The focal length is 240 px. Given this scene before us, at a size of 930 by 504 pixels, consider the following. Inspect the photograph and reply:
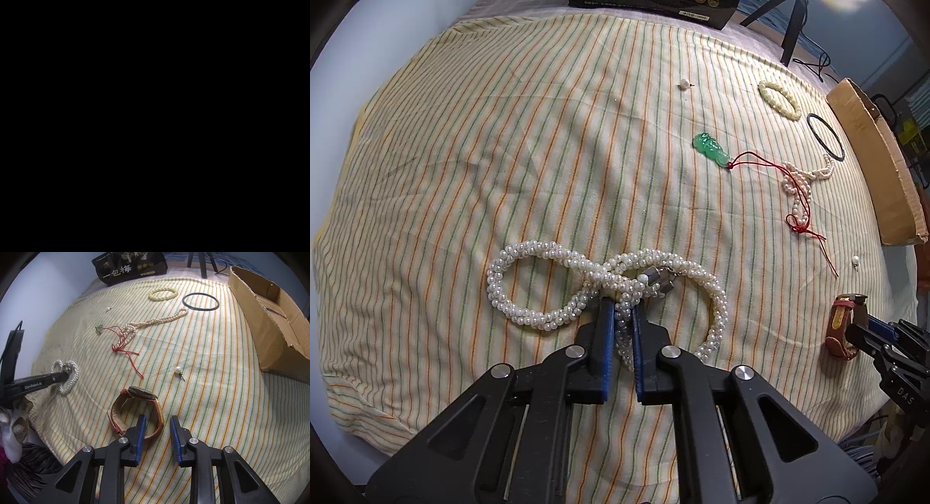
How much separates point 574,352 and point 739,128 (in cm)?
19.1

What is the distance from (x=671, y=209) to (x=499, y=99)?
14.7cm

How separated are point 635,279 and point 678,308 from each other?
0.091ft

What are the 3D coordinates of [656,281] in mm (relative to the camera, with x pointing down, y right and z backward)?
(19, 18, -119)

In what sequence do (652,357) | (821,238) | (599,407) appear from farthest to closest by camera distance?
(821,238), (599,407), (652,357)

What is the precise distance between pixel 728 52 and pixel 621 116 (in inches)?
7.97

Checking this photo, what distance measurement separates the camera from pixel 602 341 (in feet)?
0.256

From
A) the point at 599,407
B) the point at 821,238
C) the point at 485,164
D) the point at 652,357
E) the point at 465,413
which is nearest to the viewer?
the point at 465,413

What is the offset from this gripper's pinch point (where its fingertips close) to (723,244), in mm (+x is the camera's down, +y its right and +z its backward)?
(-35, 61, -3)

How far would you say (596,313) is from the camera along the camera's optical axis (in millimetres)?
117

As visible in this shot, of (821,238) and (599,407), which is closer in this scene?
(599,407)

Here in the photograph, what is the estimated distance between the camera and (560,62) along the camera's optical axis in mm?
151

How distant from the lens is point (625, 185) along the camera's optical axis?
0.433 ft

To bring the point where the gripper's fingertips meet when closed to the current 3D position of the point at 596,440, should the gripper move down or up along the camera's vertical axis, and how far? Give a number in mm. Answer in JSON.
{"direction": "down", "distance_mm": 72}

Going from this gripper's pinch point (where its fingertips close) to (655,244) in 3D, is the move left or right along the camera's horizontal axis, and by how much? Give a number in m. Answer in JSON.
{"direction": "right", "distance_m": 0.019}

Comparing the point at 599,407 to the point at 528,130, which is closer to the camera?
the point at 599,407

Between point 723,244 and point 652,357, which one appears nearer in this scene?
point 652,357

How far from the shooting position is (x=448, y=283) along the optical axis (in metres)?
0.106

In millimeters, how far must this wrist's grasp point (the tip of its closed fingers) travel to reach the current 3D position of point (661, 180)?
77

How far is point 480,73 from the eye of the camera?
0.461 feet

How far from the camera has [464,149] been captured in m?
0.125

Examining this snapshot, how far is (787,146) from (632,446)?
0.258 m

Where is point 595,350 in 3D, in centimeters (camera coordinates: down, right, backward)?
(3.5, -0.8, -7.4)

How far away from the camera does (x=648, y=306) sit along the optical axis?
12.0cm

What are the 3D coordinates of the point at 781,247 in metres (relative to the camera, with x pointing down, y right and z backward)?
(0.002, 0.111, -0.139)

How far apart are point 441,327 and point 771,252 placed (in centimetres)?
20.8

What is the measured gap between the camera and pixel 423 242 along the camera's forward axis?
0.108m
